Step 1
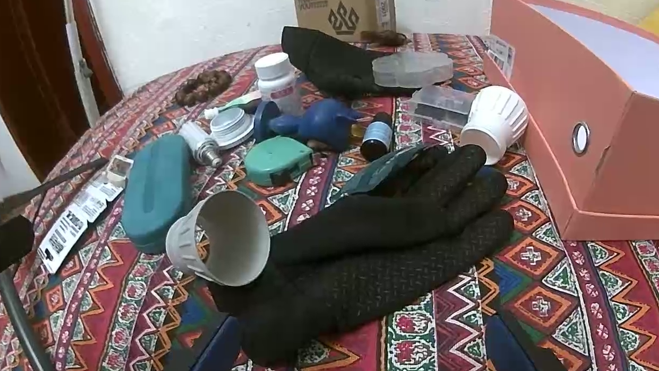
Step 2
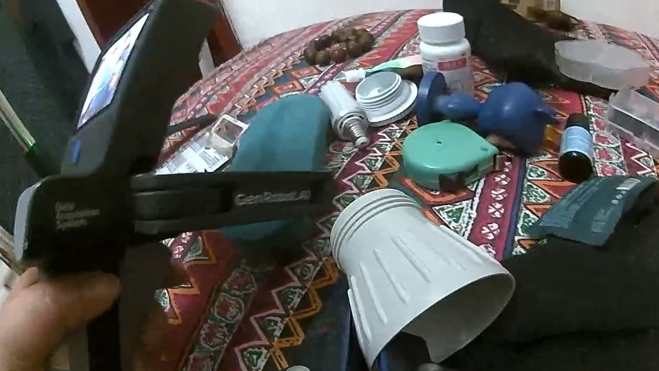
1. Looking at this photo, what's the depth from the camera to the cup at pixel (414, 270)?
87 mm.
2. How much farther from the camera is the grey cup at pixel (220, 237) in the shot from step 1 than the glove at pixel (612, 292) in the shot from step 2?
96 mm.
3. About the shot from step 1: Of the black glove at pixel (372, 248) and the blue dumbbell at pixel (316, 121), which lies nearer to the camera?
The black glove.
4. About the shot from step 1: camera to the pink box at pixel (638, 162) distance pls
154 mm.
